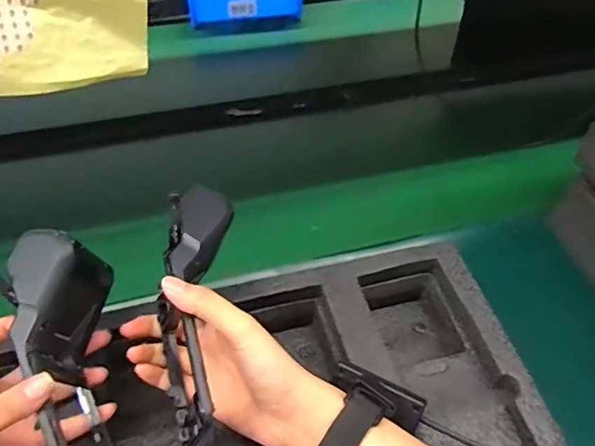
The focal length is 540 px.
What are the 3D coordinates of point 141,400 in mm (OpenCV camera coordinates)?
(-135, 154, 465)

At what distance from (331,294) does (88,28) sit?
0.28 metres

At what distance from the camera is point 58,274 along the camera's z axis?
35.8cm

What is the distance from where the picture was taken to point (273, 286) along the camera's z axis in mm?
479

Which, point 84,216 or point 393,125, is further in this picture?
point 393,125

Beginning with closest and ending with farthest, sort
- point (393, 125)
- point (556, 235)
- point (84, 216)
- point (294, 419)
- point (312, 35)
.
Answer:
point (294, 419) → point (556, 235) → point (84, 216) → point (393, 125) → point (312, 35)

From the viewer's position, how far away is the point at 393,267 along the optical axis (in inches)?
19.71

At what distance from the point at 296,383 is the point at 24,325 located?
6.91 inches

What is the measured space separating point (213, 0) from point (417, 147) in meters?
0.45

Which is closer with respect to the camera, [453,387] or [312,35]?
[453,387]

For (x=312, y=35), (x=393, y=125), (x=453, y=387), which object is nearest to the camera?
(x=453, y=387)

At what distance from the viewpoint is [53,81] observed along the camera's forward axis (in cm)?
36.8

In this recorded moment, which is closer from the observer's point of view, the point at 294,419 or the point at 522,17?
the point at 294,419

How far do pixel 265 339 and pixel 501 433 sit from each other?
8.45 inches

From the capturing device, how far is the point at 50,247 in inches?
14.26

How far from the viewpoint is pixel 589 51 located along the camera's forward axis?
86.4 cm

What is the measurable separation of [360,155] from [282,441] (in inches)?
25.38

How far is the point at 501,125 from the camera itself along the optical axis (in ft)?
3.14

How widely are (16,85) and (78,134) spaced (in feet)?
1.45

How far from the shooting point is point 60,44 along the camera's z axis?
0.36 meters

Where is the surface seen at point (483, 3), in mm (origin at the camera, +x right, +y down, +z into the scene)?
(270, -319, 781)

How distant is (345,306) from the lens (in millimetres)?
468

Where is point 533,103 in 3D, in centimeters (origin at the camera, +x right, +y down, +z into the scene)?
(40.9, -20.6, 92.6)
